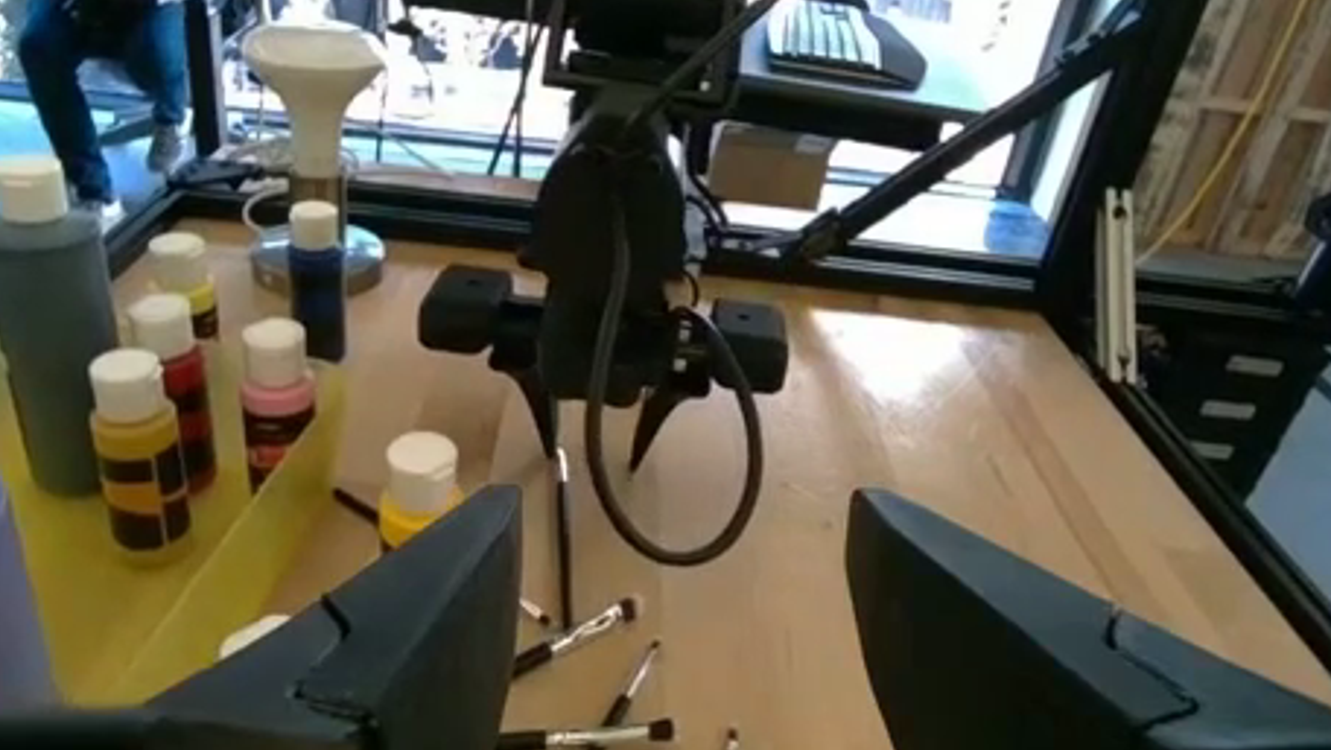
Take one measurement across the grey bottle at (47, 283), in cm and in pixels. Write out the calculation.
True size ≈ 16.1 cm
Edges: (22, 158), (88, 490)
Size in pixels = √((88 - 22)² + (490 - 158)²) = 338 px
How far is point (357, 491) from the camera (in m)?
0.495
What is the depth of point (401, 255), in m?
0.748
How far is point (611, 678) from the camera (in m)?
0.407
